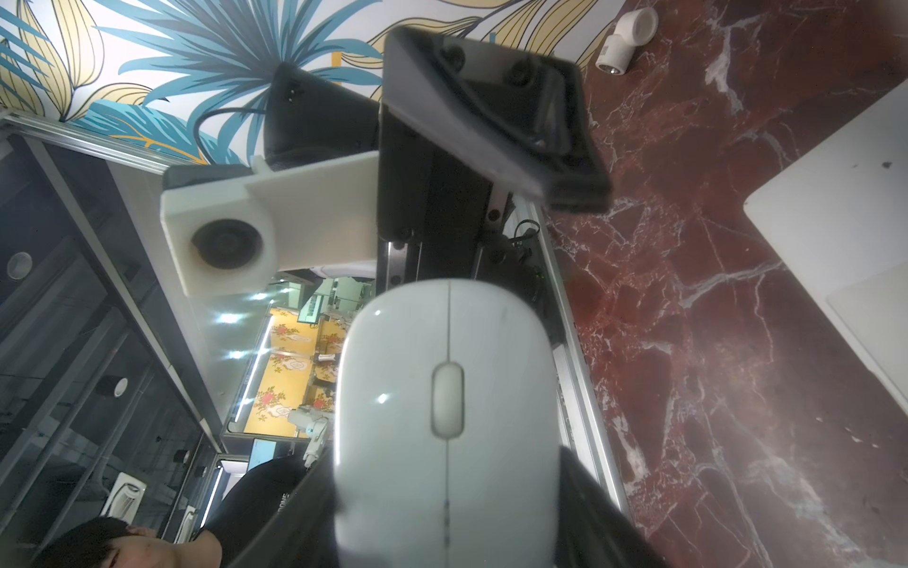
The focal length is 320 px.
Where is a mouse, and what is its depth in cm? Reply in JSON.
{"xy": [446, 419], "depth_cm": 7.2}
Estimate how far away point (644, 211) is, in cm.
34.0
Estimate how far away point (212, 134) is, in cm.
62.5
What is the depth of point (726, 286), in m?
0.253
